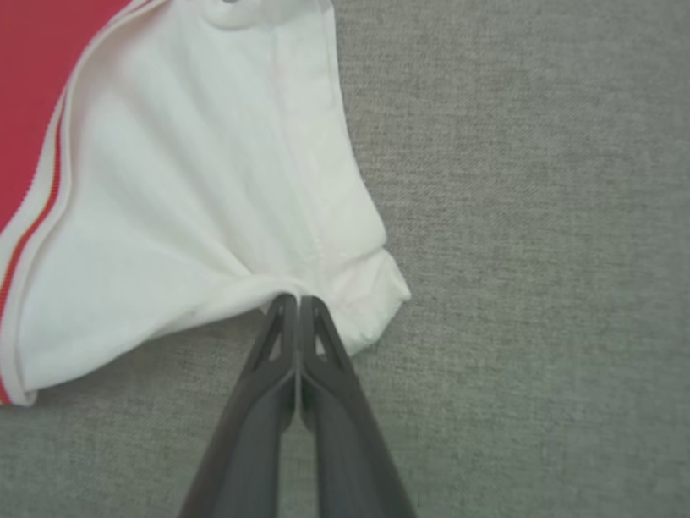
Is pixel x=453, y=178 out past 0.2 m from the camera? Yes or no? No.
